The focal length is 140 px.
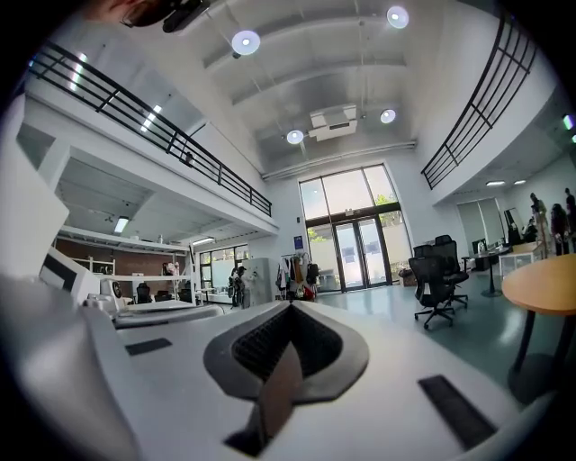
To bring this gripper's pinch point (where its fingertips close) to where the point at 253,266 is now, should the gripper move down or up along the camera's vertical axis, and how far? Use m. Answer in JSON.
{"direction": "down", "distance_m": 1.038}

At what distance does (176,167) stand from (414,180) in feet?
21.057

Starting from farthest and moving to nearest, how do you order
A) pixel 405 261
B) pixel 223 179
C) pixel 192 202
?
pixel 405 261 > pixel 223 179 > pixel 192 202

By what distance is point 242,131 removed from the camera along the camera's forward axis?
3780 millimetres

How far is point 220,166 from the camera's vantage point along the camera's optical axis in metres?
2.671

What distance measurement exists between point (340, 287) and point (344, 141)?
521.9cm

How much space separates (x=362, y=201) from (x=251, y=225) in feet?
12.178

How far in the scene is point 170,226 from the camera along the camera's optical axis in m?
3.188

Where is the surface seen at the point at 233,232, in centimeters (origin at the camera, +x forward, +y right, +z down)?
(468.9, -212.8, -4.9)

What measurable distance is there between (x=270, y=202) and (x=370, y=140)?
14.622ft

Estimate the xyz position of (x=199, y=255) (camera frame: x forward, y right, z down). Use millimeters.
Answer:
(6122, -4752, 1081)

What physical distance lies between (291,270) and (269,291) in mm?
1131

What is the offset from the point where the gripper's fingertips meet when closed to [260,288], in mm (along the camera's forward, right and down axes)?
(4034, -1016, 1699)

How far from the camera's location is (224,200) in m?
2.638

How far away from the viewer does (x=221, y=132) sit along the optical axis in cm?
300.6

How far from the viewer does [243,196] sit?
12.106 ft

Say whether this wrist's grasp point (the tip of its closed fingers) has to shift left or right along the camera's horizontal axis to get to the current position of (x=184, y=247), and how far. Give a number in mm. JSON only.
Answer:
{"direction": "left", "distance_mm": 1564}

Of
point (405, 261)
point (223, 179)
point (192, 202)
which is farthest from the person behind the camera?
point (405, 261)

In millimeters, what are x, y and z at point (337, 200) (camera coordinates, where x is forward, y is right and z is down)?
(4619, 1585, -1200)

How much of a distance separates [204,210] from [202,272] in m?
5.127

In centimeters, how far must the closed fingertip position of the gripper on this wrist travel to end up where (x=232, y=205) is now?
312.3

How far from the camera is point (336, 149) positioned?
4416mm

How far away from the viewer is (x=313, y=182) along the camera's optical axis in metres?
5.007

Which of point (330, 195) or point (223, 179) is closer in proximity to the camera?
point (223, 179)

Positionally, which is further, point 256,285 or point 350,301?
point 256,285

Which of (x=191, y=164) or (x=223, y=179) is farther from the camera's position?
(x=223, y=179)

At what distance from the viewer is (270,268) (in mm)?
4586
